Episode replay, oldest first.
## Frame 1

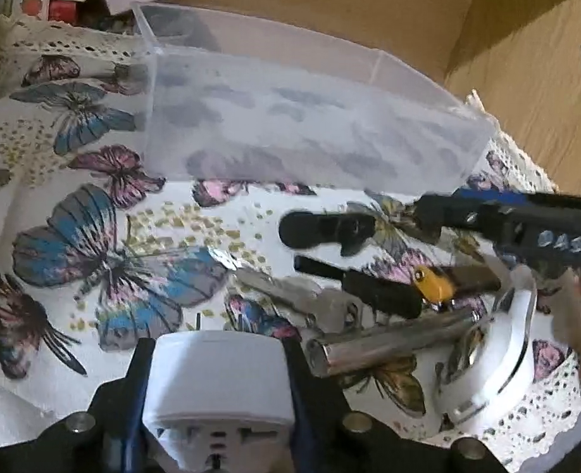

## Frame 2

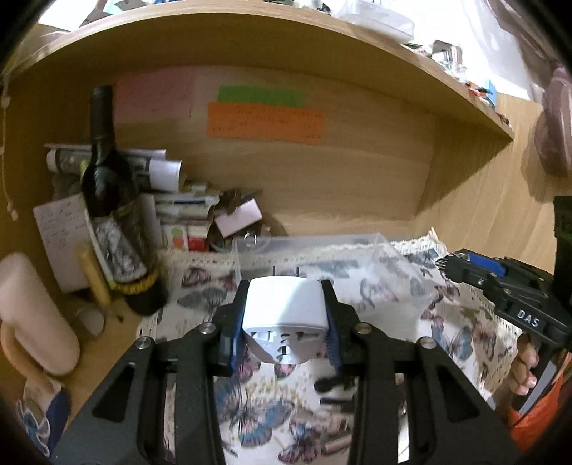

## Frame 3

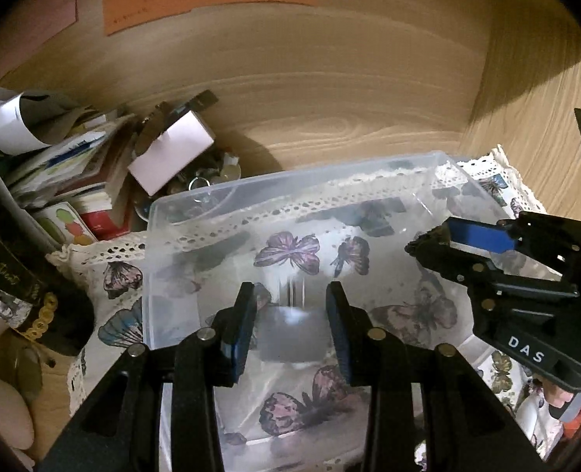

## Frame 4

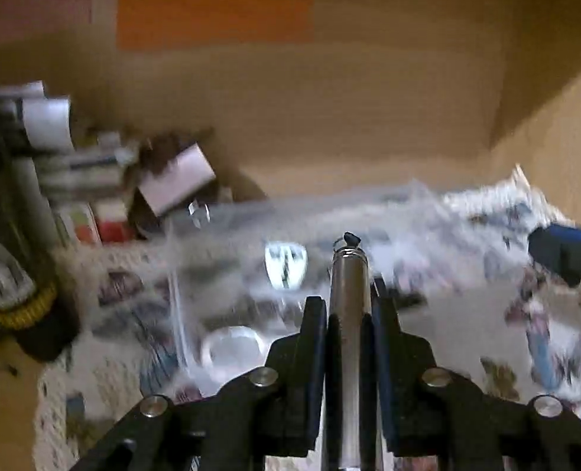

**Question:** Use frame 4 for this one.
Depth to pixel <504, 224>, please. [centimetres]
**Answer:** 42.7 centimeters

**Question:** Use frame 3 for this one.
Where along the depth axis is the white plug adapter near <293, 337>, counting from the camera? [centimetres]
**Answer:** 15.7 centimeters

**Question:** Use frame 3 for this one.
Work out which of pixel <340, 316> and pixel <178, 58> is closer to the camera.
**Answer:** Pixel <340, 316>

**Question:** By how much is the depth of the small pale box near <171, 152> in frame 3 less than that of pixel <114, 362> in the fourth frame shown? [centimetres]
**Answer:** 9.3 centimeters

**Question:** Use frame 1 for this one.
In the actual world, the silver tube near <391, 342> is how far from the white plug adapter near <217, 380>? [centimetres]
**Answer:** 9.7 centimeters

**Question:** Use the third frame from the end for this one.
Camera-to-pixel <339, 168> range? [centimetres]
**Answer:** 42.0 centimeters

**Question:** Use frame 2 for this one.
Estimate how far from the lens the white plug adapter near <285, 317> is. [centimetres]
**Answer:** 8.1 centimeters

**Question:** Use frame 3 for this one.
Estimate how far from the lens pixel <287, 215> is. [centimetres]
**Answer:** 23.0 centimeters

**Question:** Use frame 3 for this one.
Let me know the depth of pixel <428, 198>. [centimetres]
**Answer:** 25.6 centimeters

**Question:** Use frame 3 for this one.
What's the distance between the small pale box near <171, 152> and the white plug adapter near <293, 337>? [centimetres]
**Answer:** 16.7 centimeters

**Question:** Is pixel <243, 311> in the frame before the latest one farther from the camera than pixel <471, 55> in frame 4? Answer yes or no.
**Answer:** No

